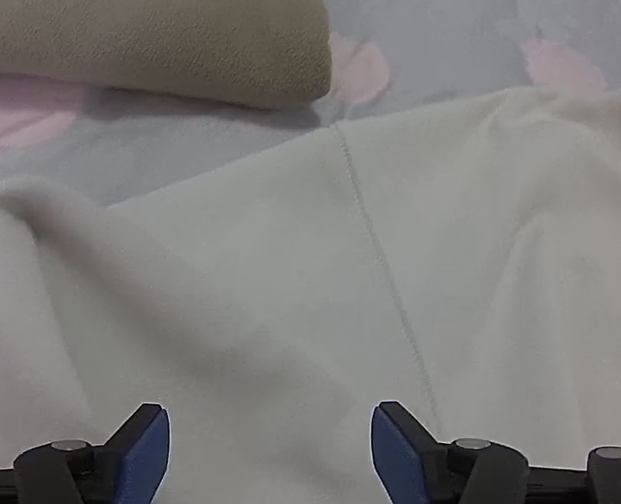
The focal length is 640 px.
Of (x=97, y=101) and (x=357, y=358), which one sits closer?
(x=357, y=358)

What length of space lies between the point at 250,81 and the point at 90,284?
14.2cm

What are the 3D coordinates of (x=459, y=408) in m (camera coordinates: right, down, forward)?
(0.065, 0.067, 0.267)

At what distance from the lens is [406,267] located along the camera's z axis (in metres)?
0.31

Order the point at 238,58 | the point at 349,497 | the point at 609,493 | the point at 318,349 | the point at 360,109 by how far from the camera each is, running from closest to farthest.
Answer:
the point at 609,493 < the point at 349,497 < the point at 318,349 < the point at 238,58 < the point at 360,109

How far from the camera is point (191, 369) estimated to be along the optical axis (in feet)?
0.80

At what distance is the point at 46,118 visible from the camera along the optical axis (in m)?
0.32

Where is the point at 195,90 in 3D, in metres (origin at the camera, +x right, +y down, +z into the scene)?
(-0.060, -0.085, 0.328)

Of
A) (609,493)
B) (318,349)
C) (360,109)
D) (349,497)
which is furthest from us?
(360,109)

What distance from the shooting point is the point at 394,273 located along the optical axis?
305 millimetres

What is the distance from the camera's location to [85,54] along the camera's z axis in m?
0.31

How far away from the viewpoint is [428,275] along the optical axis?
30.9 cm

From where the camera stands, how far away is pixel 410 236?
1.055ft

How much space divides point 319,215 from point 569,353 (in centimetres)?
14.2

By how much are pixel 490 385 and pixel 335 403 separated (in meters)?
0.08

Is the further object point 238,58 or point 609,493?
point 238,58

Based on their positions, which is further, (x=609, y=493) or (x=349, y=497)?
(x=349, y=497)

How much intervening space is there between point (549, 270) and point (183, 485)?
0.21 meters

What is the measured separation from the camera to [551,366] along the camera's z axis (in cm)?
28.9

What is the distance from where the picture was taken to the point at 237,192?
31.3cm

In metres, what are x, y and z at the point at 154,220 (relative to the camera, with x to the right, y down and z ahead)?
(-0.073, -0.015, 0.295)

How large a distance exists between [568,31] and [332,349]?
0.37m

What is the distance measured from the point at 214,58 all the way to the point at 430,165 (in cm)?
13.1
